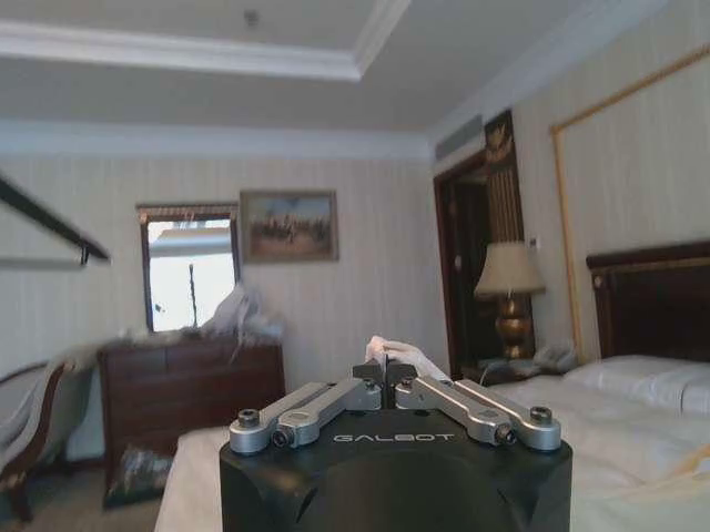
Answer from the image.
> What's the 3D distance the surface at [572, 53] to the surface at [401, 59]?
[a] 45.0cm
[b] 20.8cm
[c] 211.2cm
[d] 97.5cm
[d]
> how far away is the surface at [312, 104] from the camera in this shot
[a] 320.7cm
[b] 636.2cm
[a]
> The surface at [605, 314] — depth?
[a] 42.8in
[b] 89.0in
[b]
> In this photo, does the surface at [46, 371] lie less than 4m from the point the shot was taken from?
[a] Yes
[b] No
[a]
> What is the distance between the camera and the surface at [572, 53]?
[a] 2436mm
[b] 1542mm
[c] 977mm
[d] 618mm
[a]
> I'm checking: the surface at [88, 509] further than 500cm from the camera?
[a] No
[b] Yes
[a]
